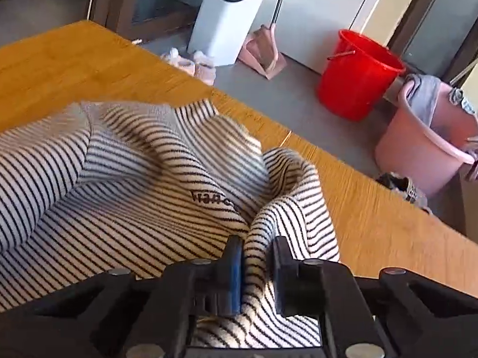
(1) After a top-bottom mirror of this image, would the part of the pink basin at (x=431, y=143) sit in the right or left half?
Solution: Right.
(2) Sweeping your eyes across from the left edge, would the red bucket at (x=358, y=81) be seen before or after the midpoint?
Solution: After.
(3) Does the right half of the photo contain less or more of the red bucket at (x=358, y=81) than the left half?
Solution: More.
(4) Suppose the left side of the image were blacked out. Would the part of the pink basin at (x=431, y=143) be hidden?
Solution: No.
